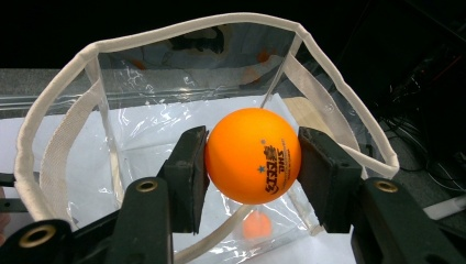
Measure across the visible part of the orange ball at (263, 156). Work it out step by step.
Physical span ≈ 3.5 cm
Endpoints: (206, 156), (300, 156)
Apparent span = 300 - 206 = 94 px
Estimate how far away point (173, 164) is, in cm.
7.0
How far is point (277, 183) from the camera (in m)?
0.081
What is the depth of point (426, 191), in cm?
133.5
